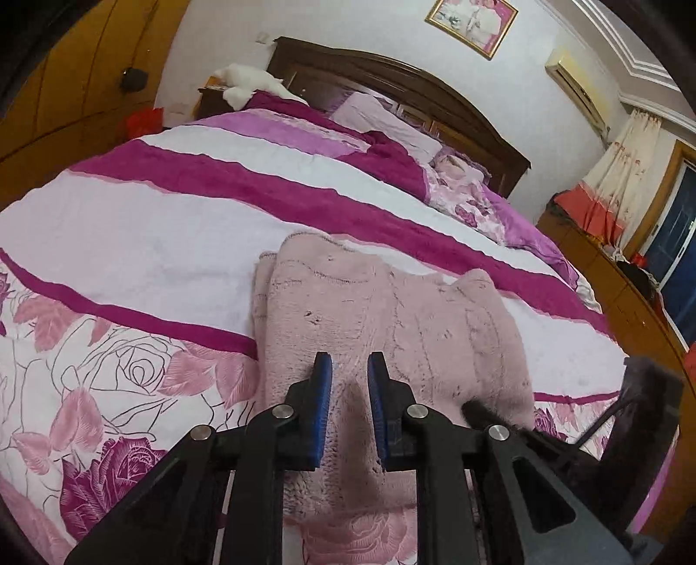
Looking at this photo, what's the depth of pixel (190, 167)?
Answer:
Estimated at 34.2 cm.
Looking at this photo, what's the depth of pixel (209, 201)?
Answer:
Estimated at 27.7 cm.
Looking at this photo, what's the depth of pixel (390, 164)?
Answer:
Estimated at 75.9 cm.
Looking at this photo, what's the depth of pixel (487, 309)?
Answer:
Estimated at 24.5 cm.
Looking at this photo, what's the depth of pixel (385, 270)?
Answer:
Estimated at 24.7 cm.
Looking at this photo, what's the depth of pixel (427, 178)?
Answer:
Estimated at 83.0 cm.
